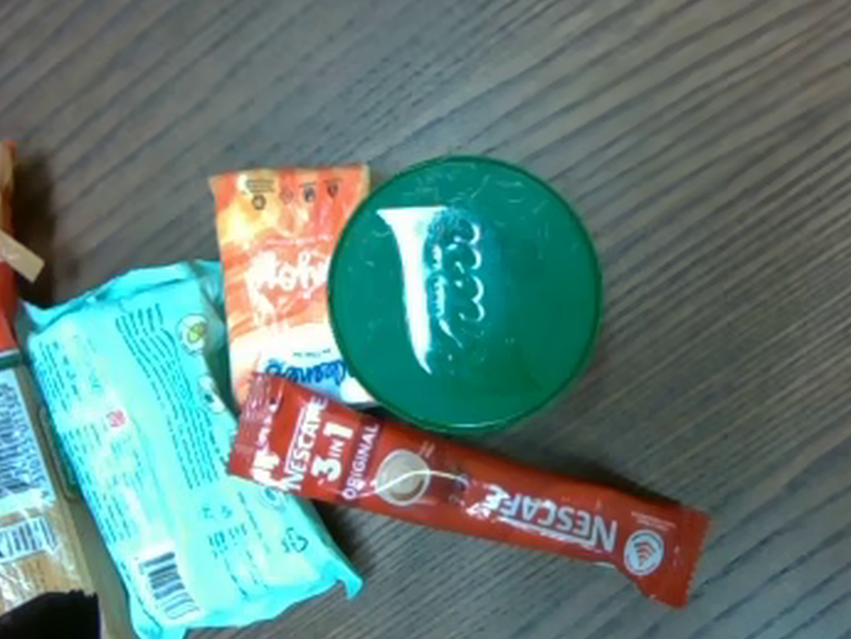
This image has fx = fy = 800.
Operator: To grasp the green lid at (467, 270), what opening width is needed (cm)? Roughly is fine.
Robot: 6
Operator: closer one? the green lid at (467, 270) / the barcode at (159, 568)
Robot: green lid
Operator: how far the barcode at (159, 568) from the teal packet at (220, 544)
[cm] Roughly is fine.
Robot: 2
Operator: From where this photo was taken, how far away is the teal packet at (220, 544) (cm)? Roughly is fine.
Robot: 26
